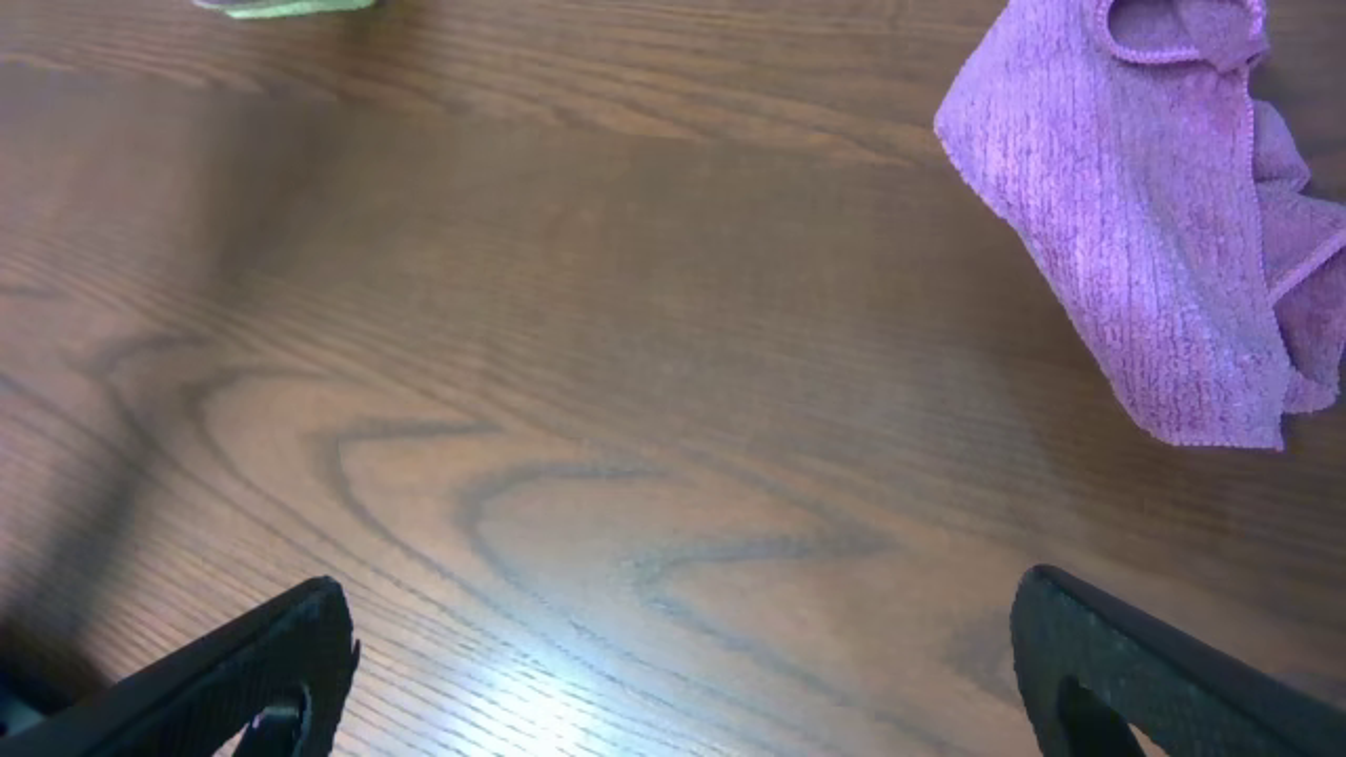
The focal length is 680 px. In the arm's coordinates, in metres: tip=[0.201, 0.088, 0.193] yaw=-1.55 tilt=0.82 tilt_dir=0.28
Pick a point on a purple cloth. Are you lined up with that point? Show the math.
Purple cloth: pixel (1109, 137)
Going straight down, the gripper lands at: (797, 630)
Offset right in the picture ≈ 0.129 m
Offset up in the picture ≈ 0.170 m
Picture right, in the arm's axes = (cos(yaw), sin(yaw)) = (cos(-1.55), sin(-1.55)) = (0.021, -1.000)
Picture up, in the arm's axes = (-sin(yaw), cos(yaw)) = (1.000, 0.021)
Move = offset right × picture right + offset up × picture up = 0.129 × (0.021, -1.000) + 0.170 × (1.000, 0.021) = (0.173, -0.125) m
New position = tip + move = (0.201, 0.088) + (0.173, -0.125) = (0.374, -0.037) m
Length of the move = √(0.173² + (-0.125)²) = 0.213 m
Lined up (within 0.02 m)? 0.213 ≥ 0.02, so no
